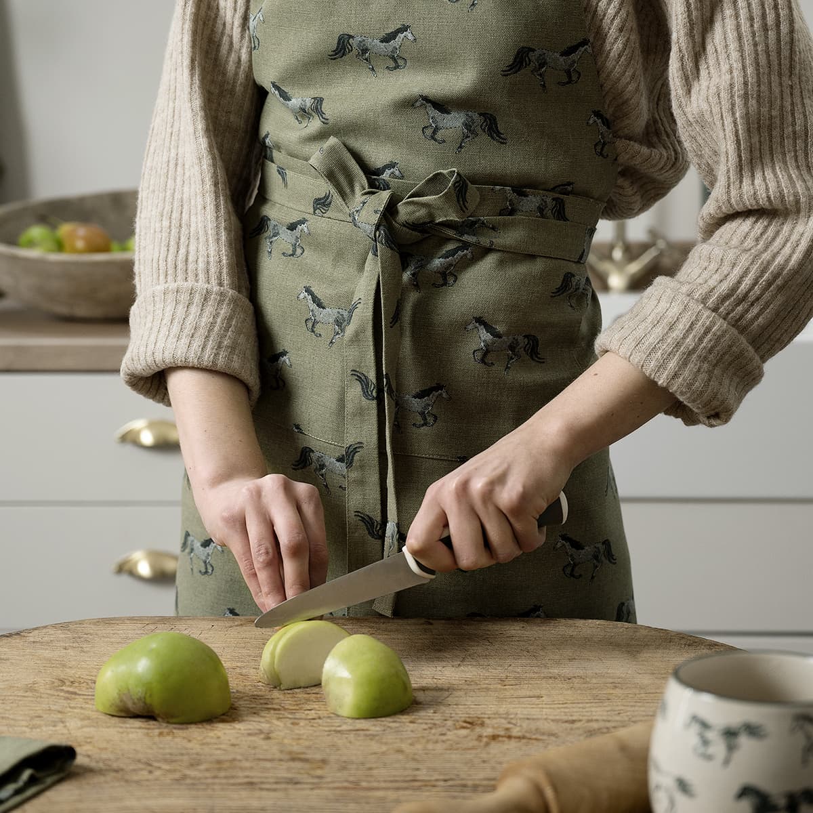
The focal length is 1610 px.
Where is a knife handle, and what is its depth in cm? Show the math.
Location: (542, 520)
Opposite edges: (409, 564), (566, 507)
Span in the image = √((566 - 409)² + (564 - 507)²) = 167 px
Real span ≈ 11.4 cm
Distance = focal length × real span / span in the image = 1610 × 11.4 / 167 = 109.9 cm
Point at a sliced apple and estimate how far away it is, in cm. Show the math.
Location: (365, 679)
Opposite edges: (325, 659), (411, 702)
Span in the image = √((411 - 325)² + (702 - 659)²) = 96 px
Real span ≈ 5.9 cm
Distance = focal length × real span / span in the image = 1610 × 5.9 / 96 = 98.9 cm
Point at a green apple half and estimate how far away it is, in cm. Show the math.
Location: (163, 680)
Opposite edges: (97, 680), (227, 680)
Span in the image = 227 - 97 = 130 px
Real span ≈ 7.9 cm
Distance = focal length × real span / span in the image = 1610 × 7.9 / 130 = 97.8 cm
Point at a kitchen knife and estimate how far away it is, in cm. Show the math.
Location: (374, 578)
Opposite edges: (255, 625), (566, 508)
Span in the image = √((566 - 255)² + (625 - 508)²) = 332 px
Real span ≈ 22.7 cm
Distance = focal length × real span / span in the image = 1610 × 22.7 / 332 = 110.1 cm
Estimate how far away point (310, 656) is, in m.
1.03
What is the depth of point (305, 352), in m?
1.23
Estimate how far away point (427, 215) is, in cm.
117.6
